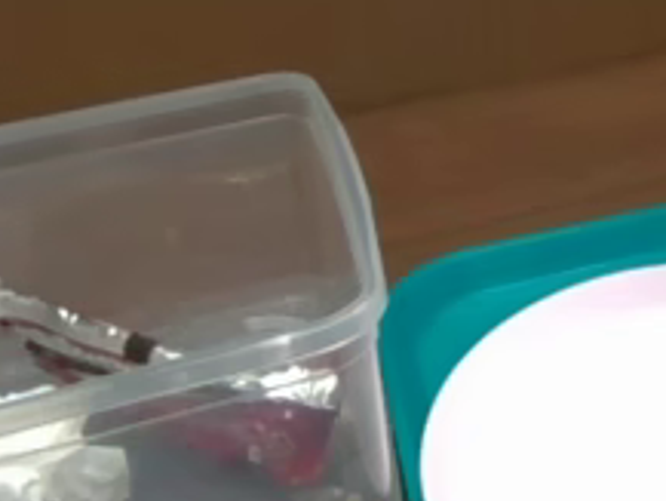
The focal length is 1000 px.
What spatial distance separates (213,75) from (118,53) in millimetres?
53

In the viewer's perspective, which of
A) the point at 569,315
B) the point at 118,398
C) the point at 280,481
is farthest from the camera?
the point at 569,315

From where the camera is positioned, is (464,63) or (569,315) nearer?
(569,315)

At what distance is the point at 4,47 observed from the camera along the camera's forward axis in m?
0.590

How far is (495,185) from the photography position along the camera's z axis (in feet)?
1.681

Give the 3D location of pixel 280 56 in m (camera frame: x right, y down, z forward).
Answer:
(-0.028, -0.114, 0.603)

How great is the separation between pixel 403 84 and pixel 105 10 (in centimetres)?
17.3

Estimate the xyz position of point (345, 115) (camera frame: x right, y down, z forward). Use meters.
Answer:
(0.010, -0.083, 0.623)

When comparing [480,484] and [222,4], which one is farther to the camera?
[222,4]

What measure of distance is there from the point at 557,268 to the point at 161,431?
0.720ft

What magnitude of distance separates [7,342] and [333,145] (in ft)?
0.583

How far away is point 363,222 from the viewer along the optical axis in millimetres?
284

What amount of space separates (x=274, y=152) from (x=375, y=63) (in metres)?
0.223

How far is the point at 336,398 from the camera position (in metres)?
0.258

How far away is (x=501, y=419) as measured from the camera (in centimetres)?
34.1

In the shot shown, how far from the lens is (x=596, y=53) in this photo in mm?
618

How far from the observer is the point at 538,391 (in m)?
0.351

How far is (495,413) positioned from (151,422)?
0.446 feet

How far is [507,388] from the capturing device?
351 mm

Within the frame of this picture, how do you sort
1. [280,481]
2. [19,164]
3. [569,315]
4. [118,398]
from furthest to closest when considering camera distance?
[19,164] > [569,315] > [280,481] > [118,398]

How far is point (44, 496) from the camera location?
0.854ft

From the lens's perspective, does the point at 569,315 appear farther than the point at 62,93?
No

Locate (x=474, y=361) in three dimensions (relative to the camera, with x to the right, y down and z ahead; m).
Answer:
(0.051, 0.039, 0.356)
